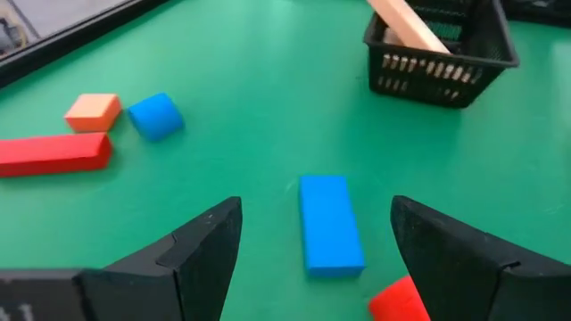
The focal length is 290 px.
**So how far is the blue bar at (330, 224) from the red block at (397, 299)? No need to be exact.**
2 inches

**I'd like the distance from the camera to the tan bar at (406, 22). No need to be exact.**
9 inches

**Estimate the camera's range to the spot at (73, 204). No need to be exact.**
7 inches

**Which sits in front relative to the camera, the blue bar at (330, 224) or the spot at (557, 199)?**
the blue bar at (330, 224)

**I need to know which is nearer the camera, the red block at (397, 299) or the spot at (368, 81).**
the red block at (397, 299)

